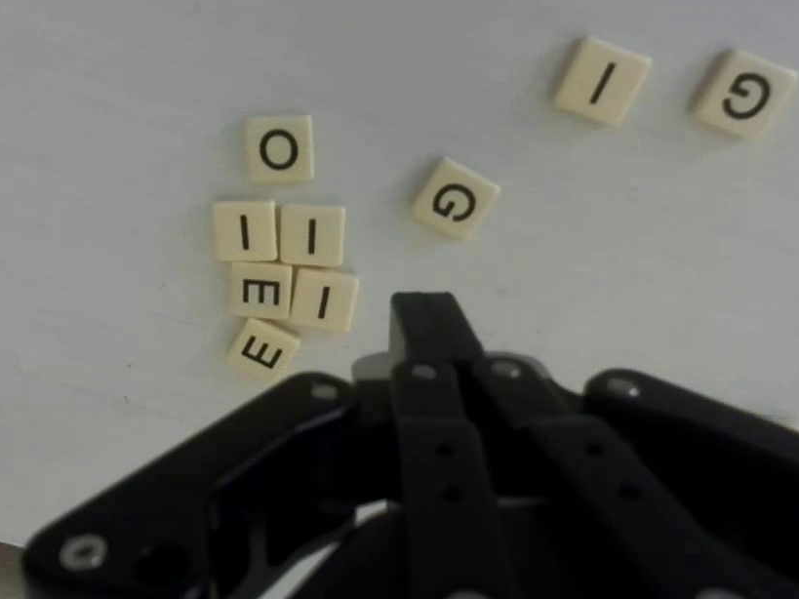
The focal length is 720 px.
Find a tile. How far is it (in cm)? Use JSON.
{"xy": [604, 75], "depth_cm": 18.6}
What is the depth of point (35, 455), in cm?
25.5
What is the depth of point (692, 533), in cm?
7.9
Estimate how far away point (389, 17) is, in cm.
18.5
